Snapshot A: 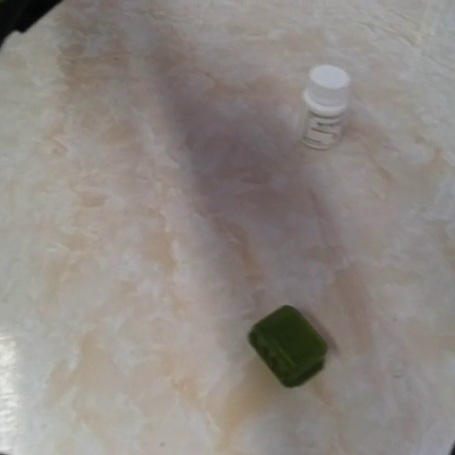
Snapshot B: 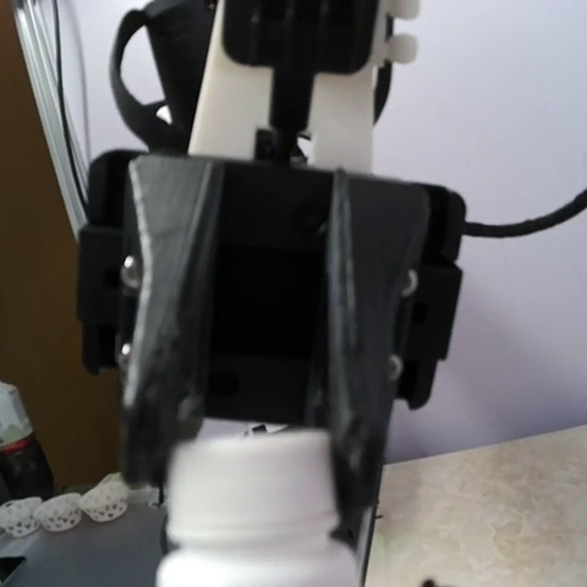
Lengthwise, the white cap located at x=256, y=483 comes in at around 0.023m.
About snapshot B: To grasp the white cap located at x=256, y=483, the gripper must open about 0.013m.
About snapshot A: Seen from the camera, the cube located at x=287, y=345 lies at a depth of 0.250m.
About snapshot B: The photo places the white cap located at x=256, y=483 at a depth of 0.082m.
